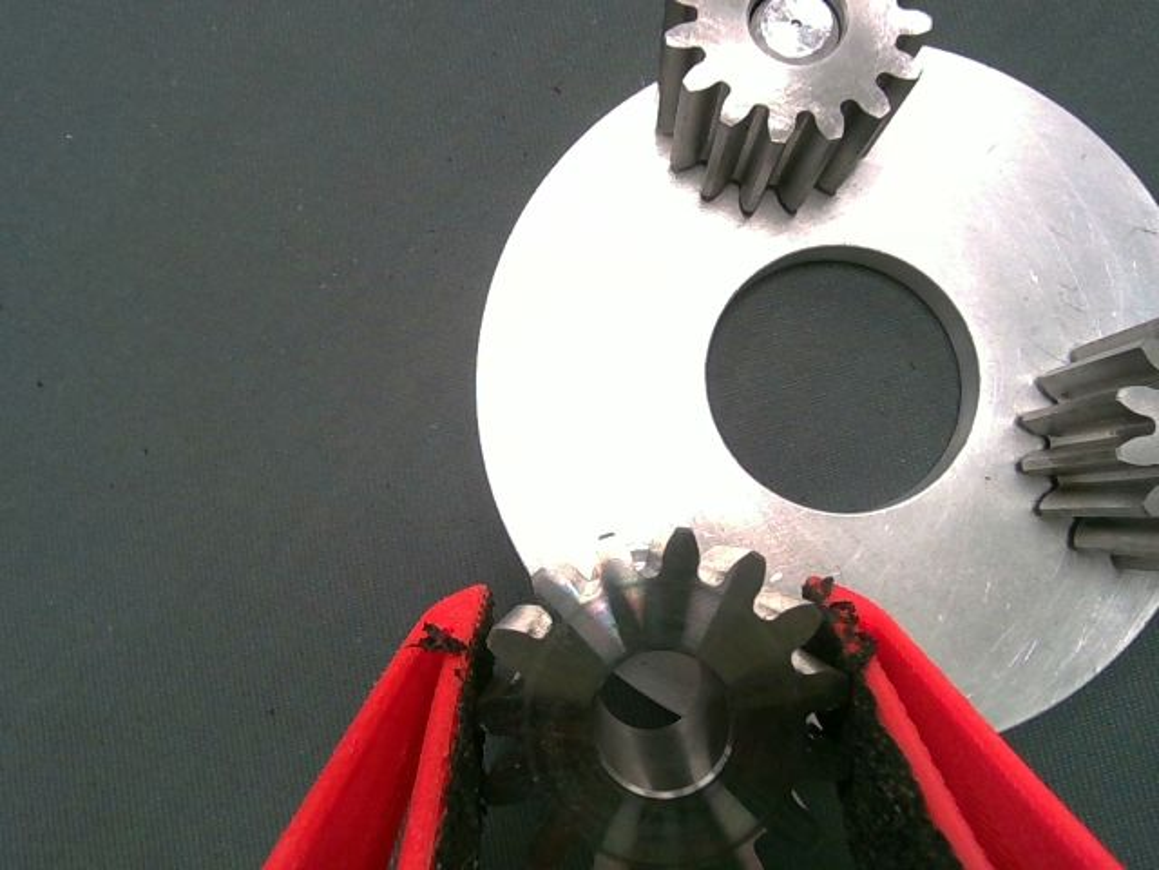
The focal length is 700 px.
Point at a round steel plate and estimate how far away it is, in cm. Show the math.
Position in the image: (598, 328)
Edges: (781, 574), (955, 57)
Apparent size = √((955 - 781)² + (574 - 57)²) = 545 px
True size ≈ 10.9 cm
Depth = focal length × true size / apparent size = 700 × 10.9 / 545 = 14.0 cm
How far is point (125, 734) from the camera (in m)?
0.127
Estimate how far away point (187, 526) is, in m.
0.132
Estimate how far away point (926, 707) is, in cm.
7.2
